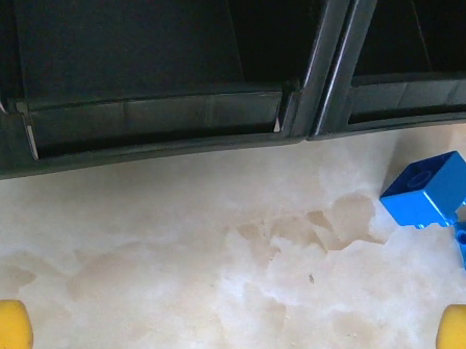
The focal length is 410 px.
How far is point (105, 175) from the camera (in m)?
0.172
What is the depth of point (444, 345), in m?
0.093
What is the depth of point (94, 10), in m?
0.182
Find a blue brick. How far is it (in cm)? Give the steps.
Pixel: (426, 196)
Edge pixels: (401, 224), (464, 161)
Size in the image = √((464 − 401)² + (224 − 161)²) = 89 px
Real size ≈ 4.3 cm
Depth = focal length × real size / size in the image = 410 × 4.3 / 89 = 19.8 cm
